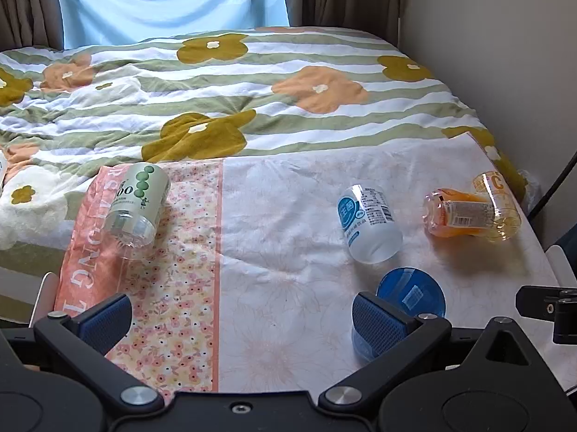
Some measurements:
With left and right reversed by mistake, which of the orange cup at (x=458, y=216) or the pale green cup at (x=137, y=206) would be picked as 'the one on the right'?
the pale green cup
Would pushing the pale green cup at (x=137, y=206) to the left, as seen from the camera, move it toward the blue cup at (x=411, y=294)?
no
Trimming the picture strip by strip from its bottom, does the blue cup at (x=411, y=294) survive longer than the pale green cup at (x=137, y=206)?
no
